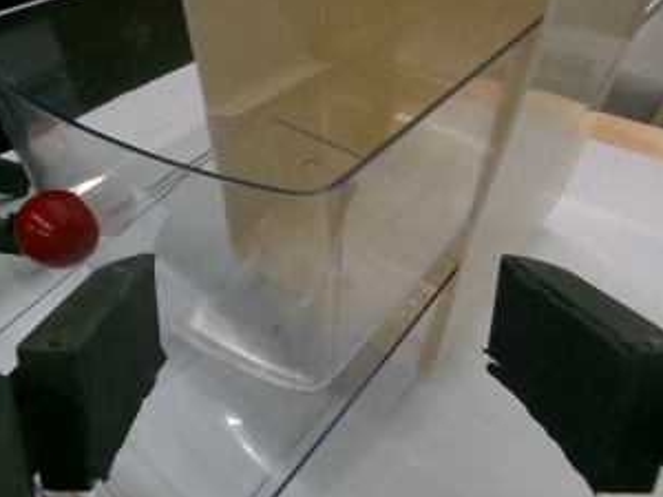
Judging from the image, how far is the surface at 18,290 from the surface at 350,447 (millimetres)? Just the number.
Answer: 210
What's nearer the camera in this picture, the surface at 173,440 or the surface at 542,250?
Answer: surface at 173,440
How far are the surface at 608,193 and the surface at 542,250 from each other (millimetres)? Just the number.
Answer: 79
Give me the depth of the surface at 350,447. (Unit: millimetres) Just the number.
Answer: 207
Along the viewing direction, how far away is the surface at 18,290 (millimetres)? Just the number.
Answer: 266
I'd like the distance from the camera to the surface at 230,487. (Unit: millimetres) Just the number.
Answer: 193
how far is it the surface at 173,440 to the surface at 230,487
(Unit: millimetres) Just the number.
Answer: 34
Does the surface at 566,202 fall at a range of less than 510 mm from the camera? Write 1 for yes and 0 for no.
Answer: 1
